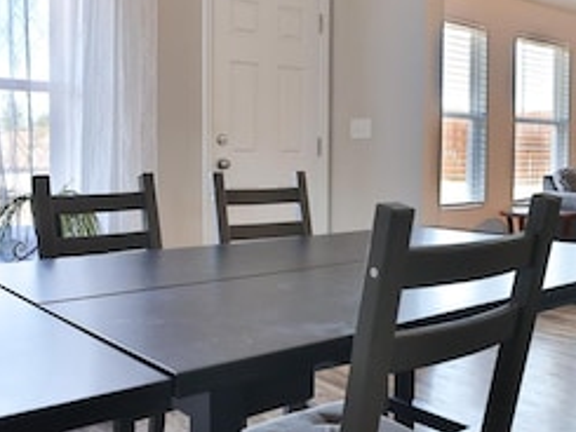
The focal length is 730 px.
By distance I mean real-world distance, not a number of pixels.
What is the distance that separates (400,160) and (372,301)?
3.26 meters

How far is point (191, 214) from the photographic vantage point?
13.5 ft

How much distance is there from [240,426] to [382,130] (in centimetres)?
337

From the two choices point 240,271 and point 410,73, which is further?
point 410,73

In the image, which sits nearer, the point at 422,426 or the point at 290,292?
the point at 290,292

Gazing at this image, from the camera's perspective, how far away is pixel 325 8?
455 cm

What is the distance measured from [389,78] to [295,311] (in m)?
3.11

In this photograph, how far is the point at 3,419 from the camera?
31.9 inches

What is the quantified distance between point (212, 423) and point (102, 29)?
2996 millimetres

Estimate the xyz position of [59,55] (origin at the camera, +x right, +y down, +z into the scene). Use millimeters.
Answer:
(-1111, -791, 3582)

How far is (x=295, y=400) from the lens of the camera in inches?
42.9

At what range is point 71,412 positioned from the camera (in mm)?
863

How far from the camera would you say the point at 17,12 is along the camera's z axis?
134 inches

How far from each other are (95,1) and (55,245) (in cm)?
197

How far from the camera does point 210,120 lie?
412cm

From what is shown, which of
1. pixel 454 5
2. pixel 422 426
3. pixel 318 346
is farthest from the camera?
pixel 454 5

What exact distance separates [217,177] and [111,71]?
62.8 inches

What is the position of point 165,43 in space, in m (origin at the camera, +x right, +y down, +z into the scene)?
(-0.66, -0.94, 3.95)

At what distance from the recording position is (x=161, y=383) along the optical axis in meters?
0.93

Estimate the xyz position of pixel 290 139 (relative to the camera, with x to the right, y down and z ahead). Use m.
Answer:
(0.02, -0.47, 4.44)

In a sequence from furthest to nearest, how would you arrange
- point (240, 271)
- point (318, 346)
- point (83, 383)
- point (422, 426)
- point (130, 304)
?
point (422, 426) > point (240, 271) > point (130, 304) > point (318, 346) > point (83, 383)

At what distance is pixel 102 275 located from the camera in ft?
5.52
